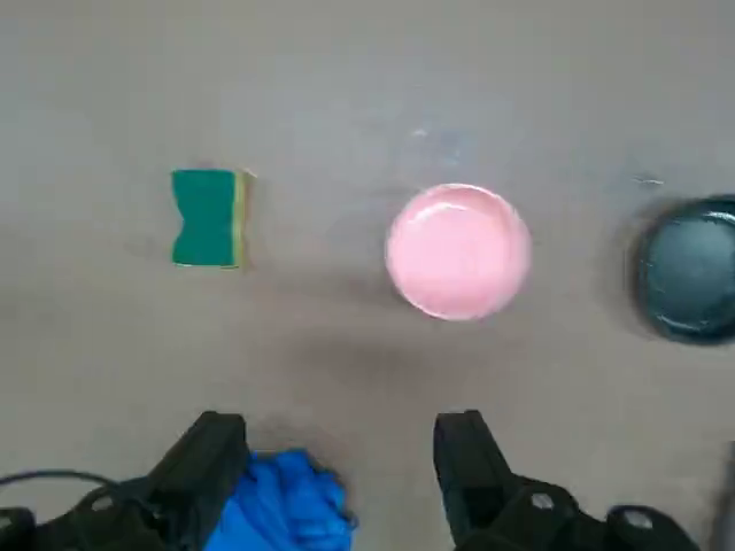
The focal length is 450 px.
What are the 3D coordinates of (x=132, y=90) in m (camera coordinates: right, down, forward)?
(-0.256, -0.204, 0.473)

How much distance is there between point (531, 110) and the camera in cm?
47.3

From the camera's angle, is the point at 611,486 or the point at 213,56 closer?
the point at 213,56

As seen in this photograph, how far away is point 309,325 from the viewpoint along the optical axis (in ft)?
1.69

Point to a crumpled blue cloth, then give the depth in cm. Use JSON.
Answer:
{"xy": [278, 505], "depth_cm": 49.0}

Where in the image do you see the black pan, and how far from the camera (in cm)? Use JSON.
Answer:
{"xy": [691, 270], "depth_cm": 49.9}

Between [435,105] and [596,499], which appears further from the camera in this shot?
[596,499]

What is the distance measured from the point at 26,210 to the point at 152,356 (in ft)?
0.70

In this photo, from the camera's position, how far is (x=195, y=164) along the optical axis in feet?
1.59

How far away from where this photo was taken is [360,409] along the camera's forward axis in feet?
1.74

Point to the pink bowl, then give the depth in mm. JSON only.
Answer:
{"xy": [459, 251], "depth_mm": 482}

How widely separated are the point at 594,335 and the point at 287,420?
37.5cm

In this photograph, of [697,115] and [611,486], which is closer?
[697,115]

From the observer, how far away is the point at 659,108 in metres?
0.47

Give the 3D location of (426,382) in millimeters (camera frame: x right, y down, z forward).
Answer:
(66, 121, 524)

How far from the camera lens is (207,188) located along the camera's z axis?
46.1 centimetres

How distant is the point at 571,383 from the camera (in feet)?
1.72

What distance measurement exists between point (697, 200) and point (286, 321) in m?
0.48

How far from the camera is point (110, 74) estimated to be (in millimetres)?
470

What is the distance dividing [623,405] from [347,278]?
1.192ft

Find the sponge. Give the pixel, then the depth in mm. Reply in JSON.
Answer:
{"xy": [209, 217], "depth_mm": 466}
